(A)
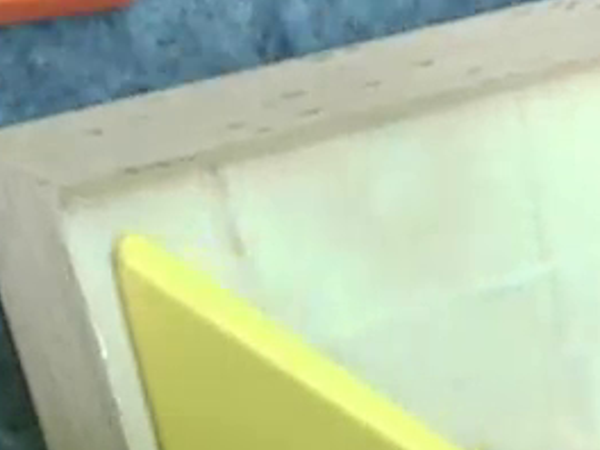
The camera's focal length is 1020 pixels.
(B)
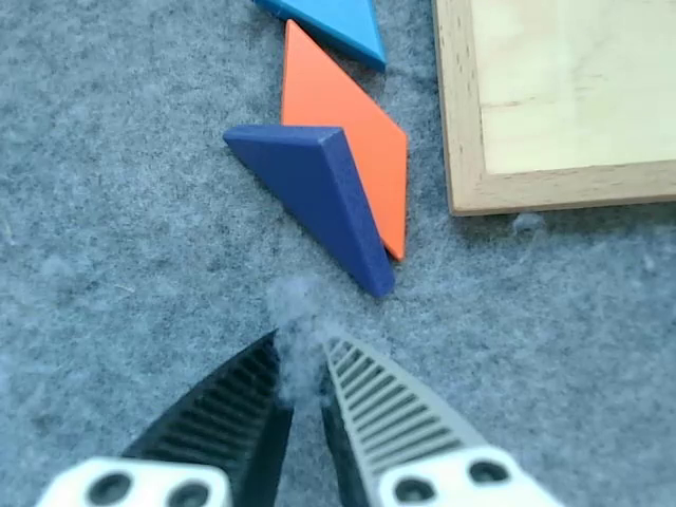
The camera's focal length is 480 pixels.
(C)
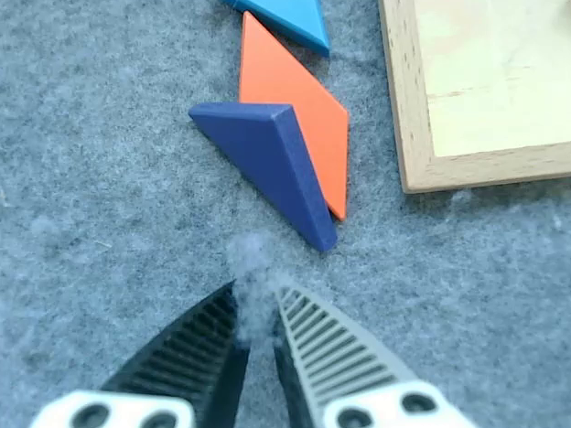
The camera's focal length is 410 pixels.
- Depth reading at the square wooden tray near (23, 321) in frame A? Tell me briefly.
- I'd say 5.0 inches.
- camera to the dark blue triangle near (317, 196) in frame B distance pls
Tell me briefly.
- Maybe 4.7 inches.
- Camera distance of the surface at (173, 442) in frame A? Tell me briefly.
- About 3.9 inches.
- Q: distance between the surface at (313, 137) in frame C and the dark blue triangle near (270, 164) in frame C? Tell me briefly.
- Close to 0.8 inches.
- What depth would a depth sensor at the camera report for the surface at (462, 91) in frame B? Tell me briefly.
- Roughly 5.1 inches from the viewpoint.
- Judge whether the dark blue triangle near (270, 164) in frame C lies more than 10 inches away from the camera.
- No.
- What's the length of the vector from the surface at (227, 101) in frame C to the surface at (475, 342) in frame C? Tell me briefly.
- Straight line: 4.5 inches.
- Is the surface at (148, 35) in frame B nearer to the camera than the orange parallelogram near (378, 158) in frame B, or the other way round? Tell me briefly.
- The orange parallelogram near (378, 158) in frame B, by the look of it.
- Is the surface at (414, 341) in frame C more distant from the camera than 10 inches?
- No.
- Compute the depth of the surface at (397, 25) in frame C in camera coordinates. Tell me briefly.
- The camera is 5.2 inches from the surface at (397, 25) in frame C.
